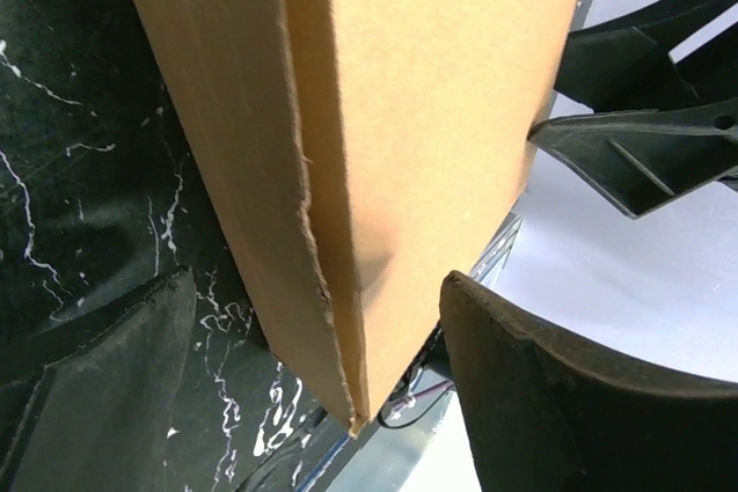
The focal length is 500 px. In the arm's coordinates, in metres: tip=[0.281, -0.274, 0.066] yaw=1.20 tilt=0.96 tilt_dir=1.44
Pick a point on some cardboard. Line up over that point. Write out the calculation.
Cardboard: pixel (358, 52)
Going straight down, the gripper lands at: (315, 278)
Offset right in the image ≈ -0.006 m, after correcting for the viewing angle (in raw pixels, the point is right of the landing spot)
Offset up in the image ≈ 0.074 m
Image right, in the arm's axes = (cos(yaw), sin(yaw)) = (cos(1.20), sin(1.20)) = (0.362, 0.932)
Image up, in the arm's axes = (-sin(yaw), cos(yaw)) = (-0.932, 0.362)
Move = offset right * image right + offset up * image up = -0.006 * (0.362, 0.932) + 0.074 * (-0.932, 0.362) = (-0.071, 0.021) m
Target = tip + move = (0.281, -0.274) + (-0.071, 0.021) = (0.210, -0.253) m
Length of the move = sqrt((-0.071)^2 + 0.021^2) = 0.074 m
Already lined up (within 0.02 m)? 0.074 >= 0.02, so no
